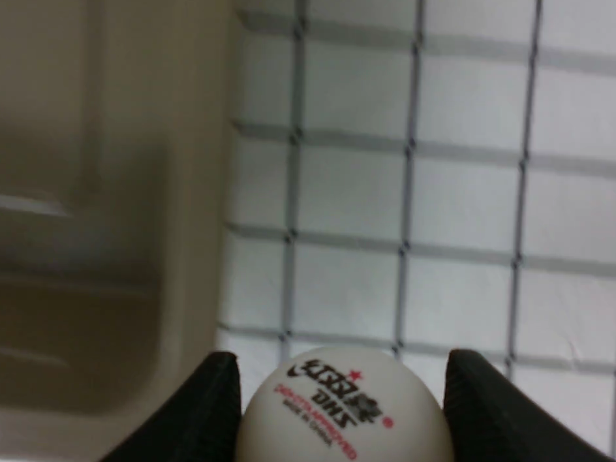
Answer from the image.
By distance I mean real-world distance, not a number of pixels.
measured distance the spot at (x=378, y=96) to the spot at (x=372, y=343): 103 mm
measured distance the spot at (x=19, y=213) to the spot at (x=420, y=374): 177 mm
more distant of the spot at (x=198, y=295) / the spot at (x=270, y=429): the spot at (x=198, y=295)
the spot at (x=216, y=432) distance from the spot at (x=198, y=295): 69 mm
